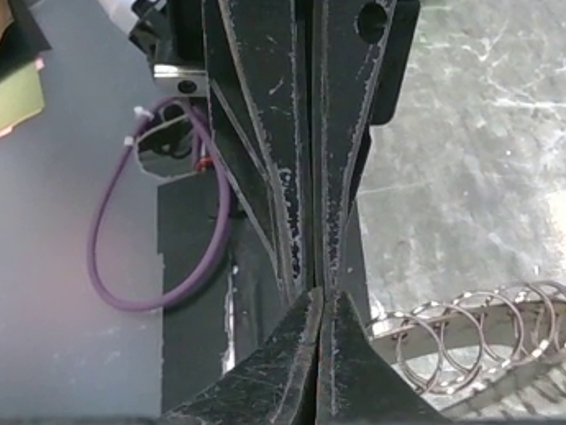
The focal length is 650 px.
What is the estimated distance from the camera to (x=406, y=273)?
447 millimetres

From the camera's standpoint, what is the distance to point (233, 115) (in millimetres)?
183

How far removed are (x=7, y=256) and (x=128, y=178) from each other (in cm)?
12.6

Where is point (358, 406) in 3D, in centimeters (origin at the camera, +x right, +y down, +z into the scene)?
(1.0, 2.4, 8.1)

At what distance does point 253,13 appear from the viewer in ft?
0.49

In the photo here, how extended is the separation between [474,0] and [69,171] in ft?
1.28

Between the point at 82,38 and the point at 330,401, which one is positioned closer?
the point at 330,401

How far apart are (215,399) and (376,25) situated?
100mm

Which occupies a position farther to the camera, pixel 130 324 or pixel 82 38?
pixel 82 38

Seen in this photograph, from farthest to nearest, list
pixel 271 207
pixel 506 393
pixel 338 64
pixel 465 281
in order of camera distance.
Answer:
pixel 465 281 > pixel 506 393 > pixel 271 207 > pixel 338 64

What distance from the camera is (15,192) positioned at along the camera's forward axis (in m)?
0.62

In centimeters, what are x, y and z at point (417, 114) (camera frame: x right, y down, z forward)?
(10.7, -7.8, 50.8)

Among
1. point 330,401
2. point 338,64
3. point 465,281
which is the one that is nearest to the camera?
point 330,401

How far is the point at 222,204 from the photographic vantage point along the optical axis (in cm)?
50.4

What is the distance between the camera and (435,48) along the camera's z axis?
1.748 ft

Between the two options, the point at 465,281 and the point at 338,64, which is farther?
the point at 465,281

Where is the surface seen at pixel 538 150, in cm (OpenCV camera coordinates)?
(18.6, -4.6, 45.5)

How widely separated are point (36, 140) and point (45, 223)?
0.10m

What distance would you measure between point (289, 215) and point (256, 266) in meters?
0.33

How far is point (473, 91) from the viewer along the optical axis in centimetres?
49.9

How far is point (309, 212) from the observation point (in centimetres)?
15.9

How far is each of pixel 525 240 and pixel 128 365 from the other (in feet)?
0.98

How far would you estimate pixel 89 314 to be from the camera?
523 millimetres
